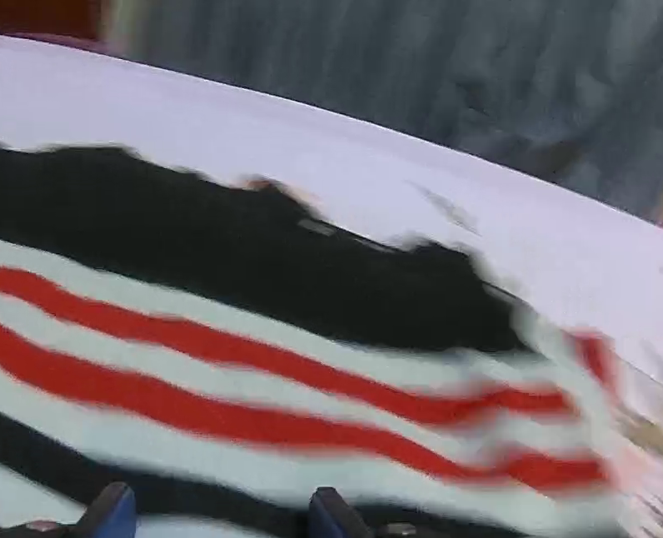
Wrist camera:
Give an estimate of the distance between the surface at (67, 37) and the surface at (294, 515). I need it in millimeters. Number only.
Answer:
1742
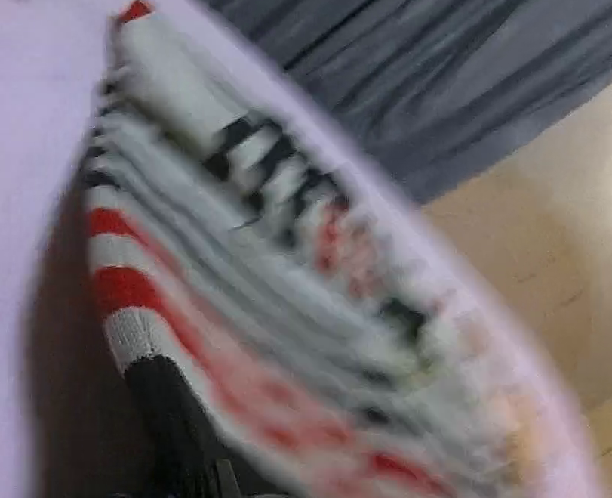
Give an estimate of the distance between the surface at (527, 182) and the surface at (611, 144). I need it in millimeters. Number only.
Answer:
456
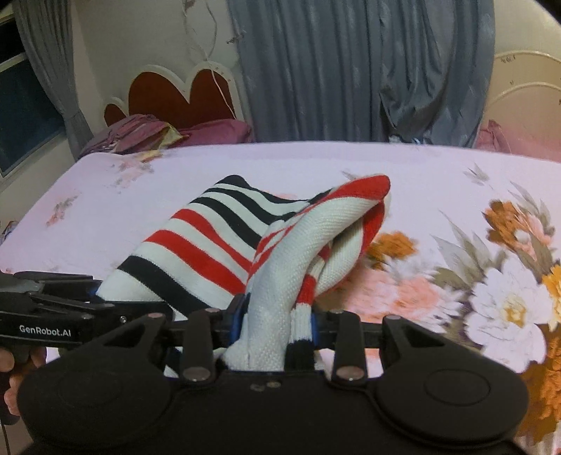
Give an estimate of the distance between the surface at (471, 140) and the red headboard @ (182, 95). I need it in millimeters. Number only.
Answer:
1848
